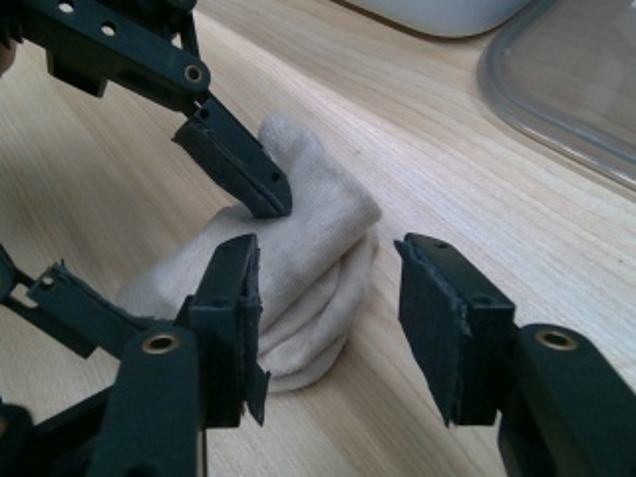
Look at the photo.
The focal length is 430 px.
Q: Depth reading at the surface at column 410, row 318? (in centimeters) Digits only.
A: 8.7
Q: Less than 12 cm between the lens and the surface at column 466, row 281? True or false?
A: True
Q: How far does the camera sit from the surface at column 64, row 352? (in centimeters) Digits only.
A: 15.5
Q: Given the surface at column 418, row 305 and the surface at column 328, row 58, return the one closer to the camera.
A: surface at column 418, row 305
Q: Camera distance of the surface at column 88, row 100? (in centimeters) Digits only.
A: 22.6
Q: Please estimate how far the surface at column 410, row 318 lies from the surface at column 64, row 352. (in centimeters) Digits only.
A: 13.4
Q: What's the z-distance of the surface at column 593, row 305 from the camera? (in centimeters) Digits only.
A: 13.0
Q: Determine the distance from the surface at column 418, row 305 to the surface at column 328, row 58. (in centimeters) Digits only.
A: 15.8
